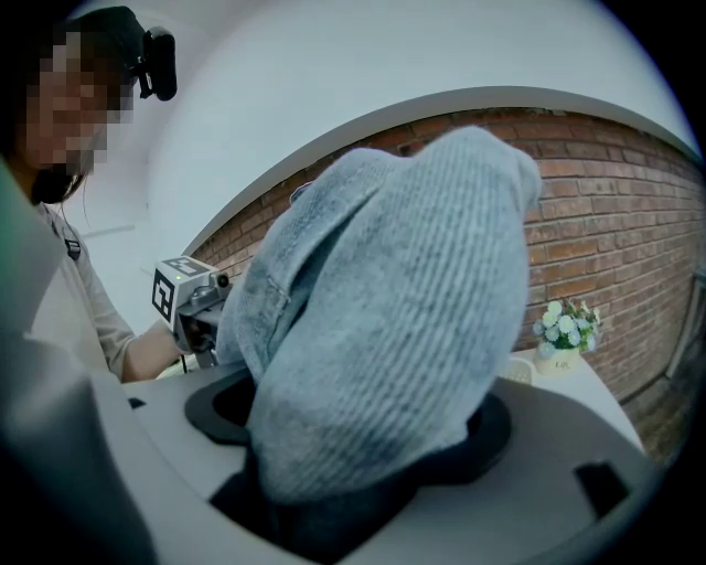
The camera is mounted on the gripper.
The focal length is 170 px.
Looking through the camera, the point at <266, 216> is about 608 mm away.
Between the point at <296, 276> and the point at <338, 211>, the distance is 43 mm.
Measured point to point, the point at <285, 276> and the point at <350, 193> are 59 mm apart.
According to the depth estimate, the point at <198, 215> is 582 mm from the camera.
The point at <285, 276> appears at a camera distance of 92 mm.
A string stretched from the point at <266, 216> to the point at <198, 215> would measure 363 mm.
